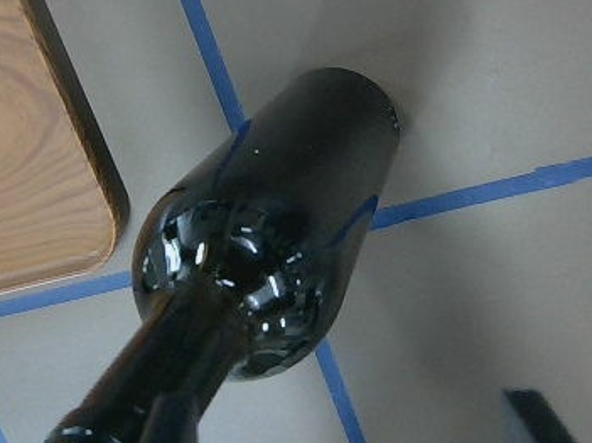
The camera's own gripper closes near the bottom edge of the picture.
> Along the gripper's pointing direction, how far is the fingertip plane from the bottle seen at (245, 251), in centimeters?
7.2 cm
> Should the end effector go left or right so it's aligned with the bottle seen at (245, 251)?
left
